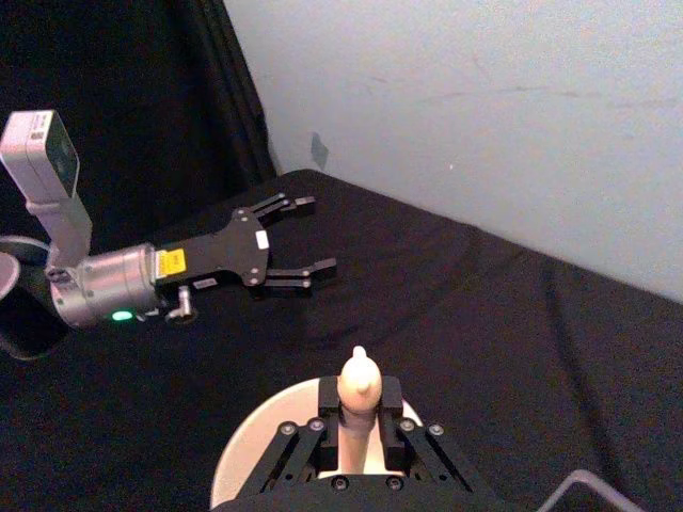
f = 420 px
> Which of the spoon at (361, 379) and the spot at (612, 50) is at the front, depth-wise?
1. the spoon at (361, 379) 2. the spot at (612, 50)
1
> I'd like the distance from the camera to the spot at (20, 21).
1. 107.1 cm 2. 70.1 cm
2
> Can you tell how far the spot at (437, 61) is from the camera?
1. 22.6 cm 2. 47.7 cm
2
> What depth does the camera see the spot at (245, 328) at?
1. 26.0 cm 2. 47.7 cm
2
> i need the depth for the spot at (232, 433)
1. 65.4 cm 2. 35.7 cm
2
> Compute the depth of the spot at (525, 136) in camera coordinates.
1. 64.7 cm 2. 43.1 cm 3. 97.2 cm
2
